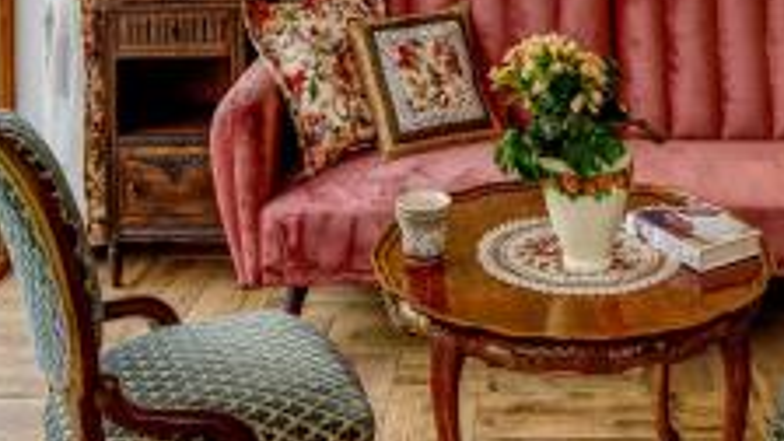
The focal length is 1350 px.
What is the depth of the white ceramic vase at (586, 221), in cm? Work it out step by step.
Edge pixels: (629, 155), (564, 269)
Real size ~ 23.0 cm
Apparent size = sqrt((629 - 564)**2 + (269 - 155)**2) = 131 px
Depth = focal length * real size / apparent size = 1350 * 23.0 / 131 = 237.0 cm
